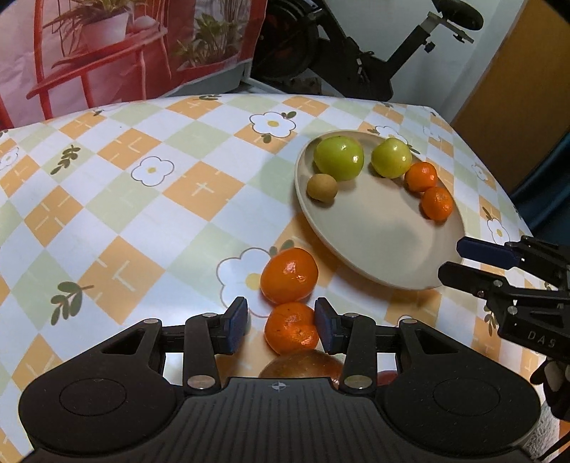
From the apple at <299, 363>, how far is the spot at <96, 323>, in centimeters? Leave out the unit. Not visible? Then just say "none". -> 14.8
